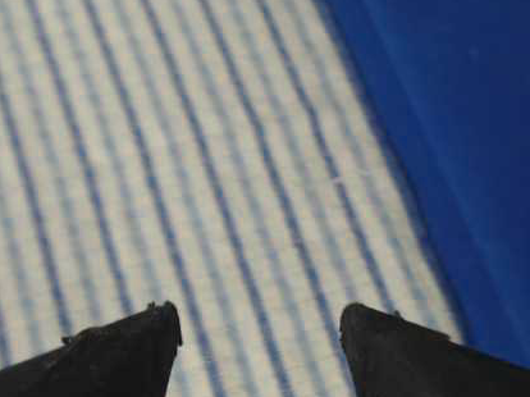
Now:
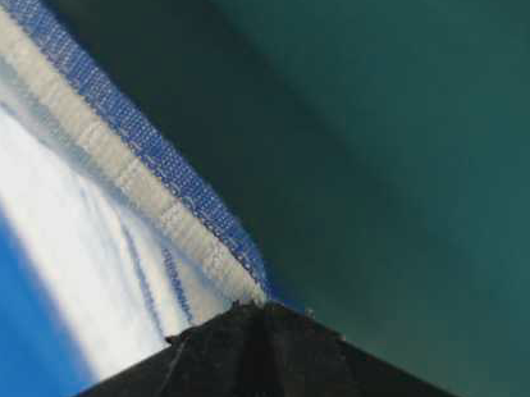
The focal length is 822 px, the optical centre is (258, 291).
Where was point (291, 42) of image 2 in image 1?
out of view
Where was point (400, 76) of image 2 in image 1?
out of view
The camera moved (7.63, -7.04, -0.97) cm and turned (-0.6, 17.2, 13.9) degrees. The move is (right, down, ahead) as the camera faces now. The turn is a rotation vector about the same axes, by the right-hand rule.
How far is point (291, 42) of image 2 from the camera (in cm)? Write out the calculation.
Match in image 1: out of view, so can't triangulate
Depth: about 26.6 cm
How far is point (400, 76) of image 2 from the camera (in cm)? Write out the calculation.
Match in image 1: out of view, so can't triangulate
Depth: about 24.8 cm
